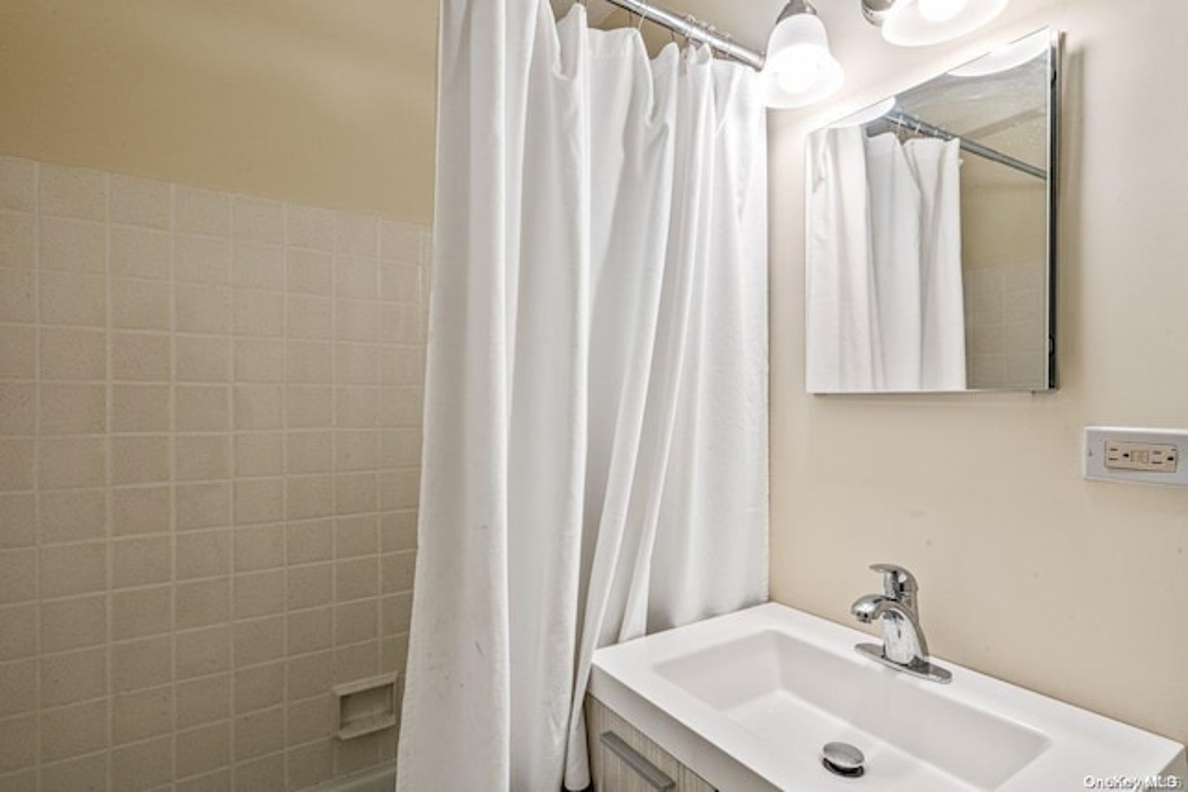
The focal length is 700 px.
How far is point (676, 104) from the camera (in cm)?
114.4
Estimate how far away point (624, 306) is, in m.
1.11
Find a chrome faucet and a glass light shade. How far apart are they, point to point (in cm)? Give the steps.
Chrome faucet: pixel (897, 625), depth ≈ 98.0 cm
Glass light shade: pixel (799, 63), depth ≈ 105.8 cm
Gap in the image plane ≈ 82.6 cm
Depth gap = 105.8 − 98.0 = 7.8 cm
Distance = √(gap in the image plane² + depth gap²) = √(82.6² + 7.8²) = 83.0 cm
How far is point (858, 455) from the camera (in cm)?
113.5
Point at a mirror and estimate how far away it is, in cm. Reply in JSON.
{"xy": [936, 234], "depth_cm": 102.7}
